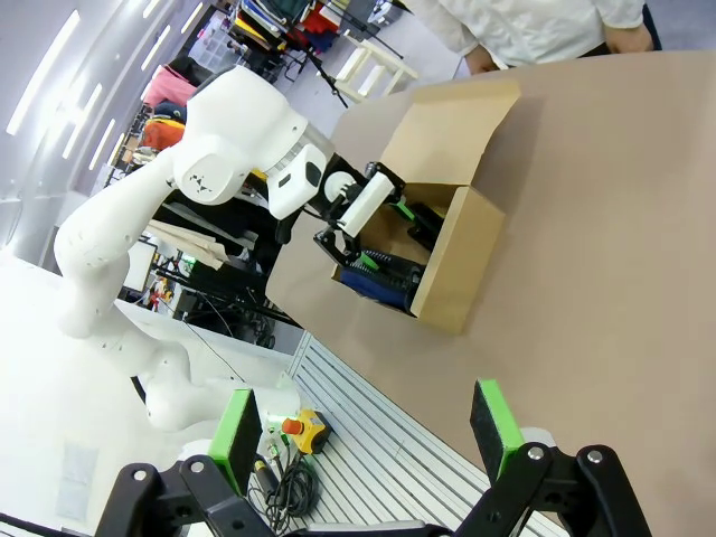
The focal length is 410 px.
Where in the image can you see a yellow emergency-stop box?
[300,425]

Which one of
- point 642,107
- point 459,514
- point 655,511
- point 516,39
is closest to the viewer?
point 655,511

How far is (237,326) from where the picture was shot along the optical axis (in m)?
3.505

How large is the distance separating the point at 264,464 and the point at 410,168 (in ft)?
2.881

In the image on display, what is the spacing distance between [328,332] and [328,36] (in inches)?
180.85

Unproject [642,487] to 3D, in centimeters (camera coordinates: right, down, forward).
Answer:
(26.9, 19.8, 27.8)

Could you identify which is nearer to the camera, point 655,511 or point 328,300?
point 655,511

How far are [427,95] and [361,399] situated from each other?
0.636 metres

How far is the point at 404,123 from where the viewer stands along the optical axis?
27.55 inches

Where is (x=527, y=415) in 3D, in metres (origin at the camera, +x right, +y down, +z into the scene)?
(0.191, 0.155, 0.413)

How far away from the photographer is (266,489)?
3.164ft

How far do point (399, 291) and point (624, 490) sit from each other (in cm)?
45.1

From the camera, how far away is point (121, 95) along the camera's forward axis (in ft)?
17.194

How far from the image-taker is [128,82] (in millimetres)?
5174

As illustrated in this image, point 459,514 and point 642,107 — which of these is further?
point 459,514

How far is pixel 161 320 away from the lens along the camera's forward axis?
1.868 meters

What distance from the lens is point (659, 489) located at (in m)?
0.263

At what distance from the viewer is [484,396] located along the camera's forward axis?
0.435 ft
